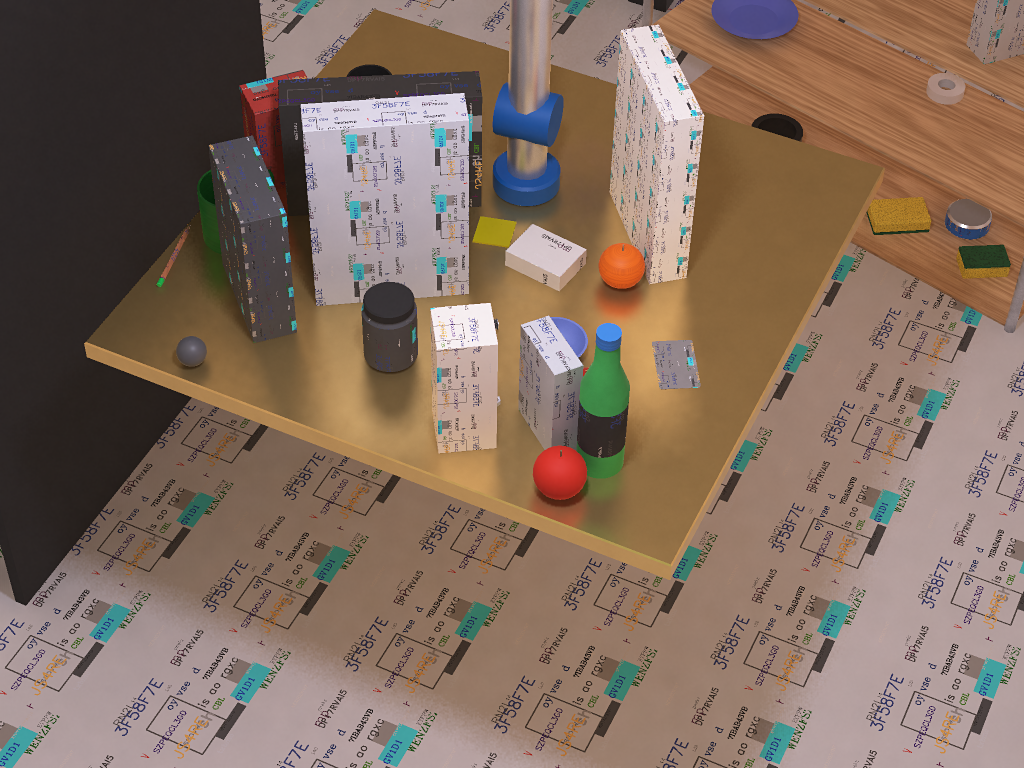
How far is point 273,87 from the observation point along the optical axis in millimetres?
2813

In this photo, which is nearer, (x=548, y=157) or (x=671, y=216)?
(x=671, y=216)

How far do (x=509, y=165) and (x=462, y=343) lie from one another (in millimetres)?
507

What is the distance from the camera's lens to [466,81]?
2741mm

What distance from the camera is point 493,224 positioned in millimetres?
2840

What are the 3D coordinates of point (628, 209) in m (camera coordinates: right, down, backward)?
(0.161, -0.241, -2.805)

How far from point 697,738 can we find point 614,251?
819mm

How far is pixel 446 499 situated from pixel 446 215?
0.873 meters

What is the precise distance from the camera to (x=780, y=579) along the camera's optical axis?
330.5cm

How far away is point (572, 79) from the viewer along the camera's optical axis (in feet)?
10.051

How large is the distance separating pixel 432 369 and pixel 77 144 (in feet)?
2.410

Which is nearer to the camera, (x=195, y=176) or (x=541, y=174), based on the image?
(x=541, y=174)

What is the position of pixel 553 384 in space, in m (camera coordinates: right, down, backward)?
(0.050, 0.001, -2.451)

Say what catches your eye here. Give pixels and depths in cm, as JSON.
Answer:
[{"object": "pencil", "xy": [173, 257], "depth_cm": 277.8}, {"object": "card", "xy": [676, 364], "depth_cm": 266.5}]

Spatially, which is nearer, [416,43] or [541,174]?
[541,174]

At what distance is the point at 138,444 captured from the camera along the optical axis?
342.2cm

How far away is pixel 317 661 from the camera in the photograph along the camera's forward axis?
10.437 feet

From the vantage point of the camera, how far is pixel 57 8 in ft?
9.039
